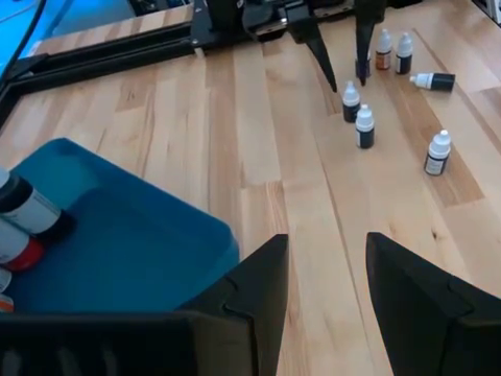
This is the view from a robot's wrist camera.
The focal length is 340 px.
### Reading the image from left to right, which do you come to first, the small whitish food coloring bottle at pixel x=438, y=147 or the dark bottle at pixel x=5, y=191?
the dark bottle

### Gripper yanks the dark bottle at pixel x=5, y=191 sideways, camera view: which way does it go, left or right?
right

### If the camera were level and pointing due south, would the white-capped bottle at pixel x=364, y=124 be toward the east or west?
west

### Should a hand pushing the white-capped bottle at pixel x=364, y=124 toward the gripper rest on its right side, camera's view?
yes

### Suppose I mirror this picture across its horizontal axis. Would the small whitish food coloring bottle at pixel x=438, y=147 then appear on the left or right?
right

